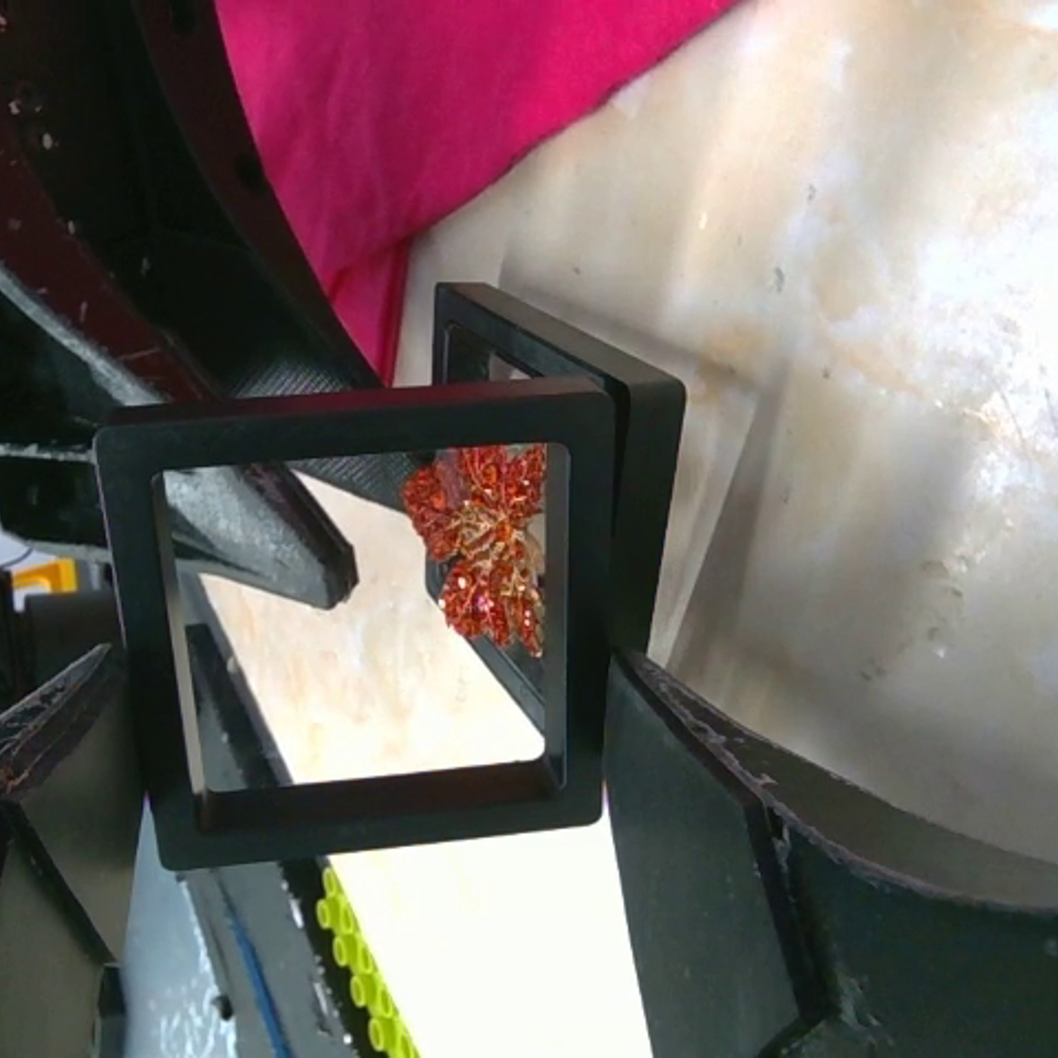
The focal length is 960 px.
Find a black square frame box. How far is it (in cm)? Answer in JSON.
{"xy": [300, 821], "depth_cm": 14.3}
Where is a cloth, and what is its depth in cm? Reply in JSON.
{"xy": [404, 98], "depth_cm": 21.7}
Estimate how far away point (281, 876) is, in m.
0.35
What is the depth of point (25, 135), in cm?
17.6
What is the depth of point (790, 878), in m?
0.07
